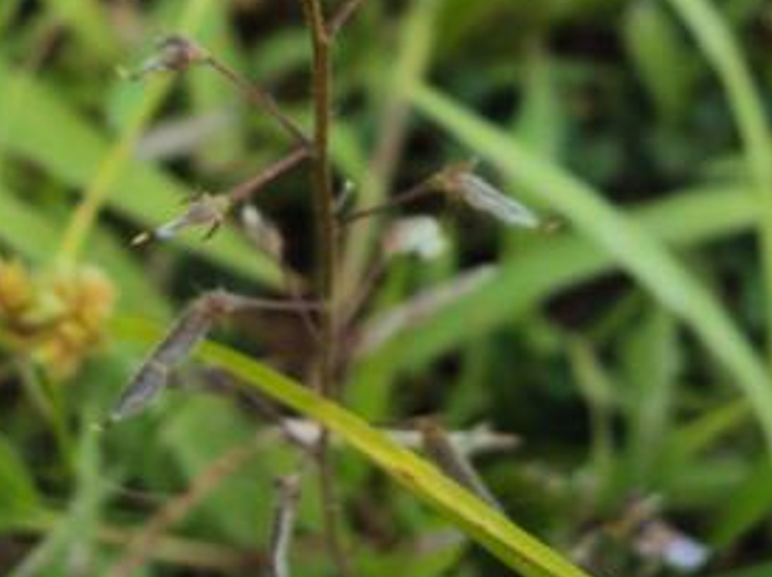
Looking at the dried seed pod at (173, 353) and the small bud cluster at (49, 311), the one further back is the small bud cluster.
Measured point to point, the small bud cluster at (49, 311) and the plant stem at (314, 21) are five centimetres apart.
The plant stem at (314, 21) is at a depth of fifteen centimetres.
The real-world length of the dried seed pod at (173, 353) comes to approximately one centimetre.
